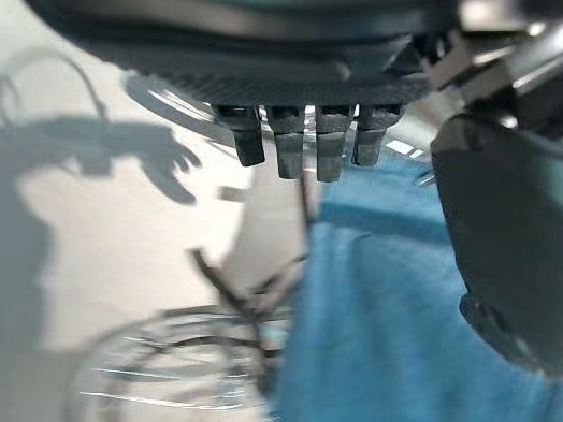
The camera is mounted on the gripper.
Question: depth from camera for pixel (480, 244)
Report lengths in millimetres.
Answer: 64 millimetres

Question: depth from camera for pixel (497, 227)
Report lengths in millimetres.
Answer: 59 millimetres

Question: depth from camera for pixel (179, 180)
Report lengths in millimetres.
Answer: 647 millimetres

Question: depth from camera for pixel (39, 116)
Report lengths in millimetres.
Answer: 509 millimetres

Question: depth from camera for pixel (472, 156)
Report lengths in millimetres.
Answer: 57 millimetres

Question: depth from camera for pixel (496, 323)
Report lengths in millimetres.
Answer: 71 millimetres

